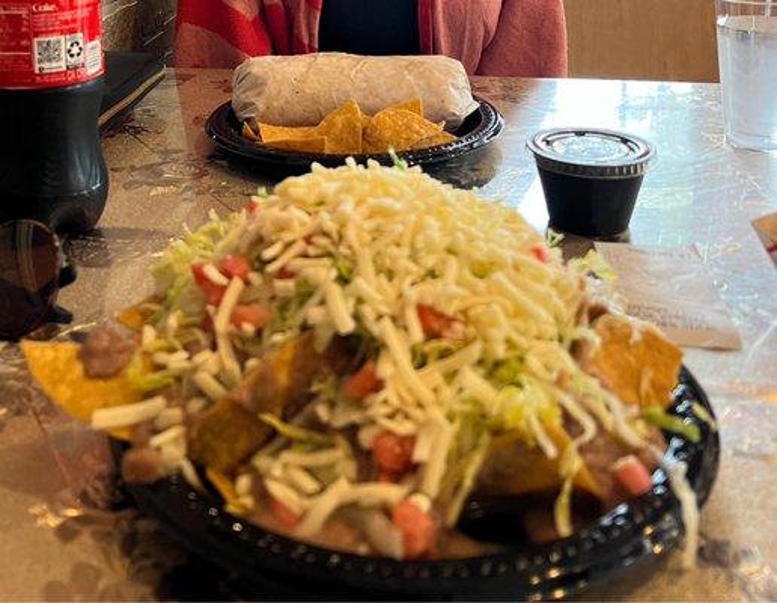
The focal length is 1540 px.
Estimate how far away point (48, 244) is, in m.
0.838
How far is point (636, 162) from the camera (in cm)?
98.6
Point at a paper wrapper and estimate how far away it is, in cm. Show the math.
Position in the image: (344, 83)
Edges: (235, 86), (467, 86)
Size in the image = 467 − 235 = 232 px
Real size ≈ 17.6 cm
Distance = focal length × real size / size in the image = 1540 × 17.6 / 232 = 116.8 cm
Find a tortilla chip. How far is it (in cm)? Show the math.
Position in the image: (527, 468)
Edges: (484, 466), (588, 469)
Size in the image = √((588 − 484)² + (469 − 466)²) = 104 px
Real size ≈ 4.4 cm
Distance = focal length × real size / size in the image = 1540 × 4.4 / 104 = 65.2 cm
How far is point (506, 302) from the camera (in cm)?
69.7
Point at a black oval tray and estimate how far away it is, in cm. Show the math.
Position in the image: (447, 576)
Edges: (145, 513), (705, 499)
Size in the image = √((705 − 145)² + (513 − 499)²) = 560 px
Real size ≈ 23.0 cm
Distance = focal length × real size / size in the image = 1540 × 23.0 / 560 = 63.2 cm
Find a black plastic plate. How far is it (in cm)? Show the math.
Position in the image: (301, 160)
Edges: (217, 142), (503, 127)
Size in the image = √((503 − 217)² + (142 − 127)²) = 286 px
Real size ≈ 21.0 cm
Distance = focal length × real size / size in the image = 1540 × 21.0 / 286 = 113.1 cm
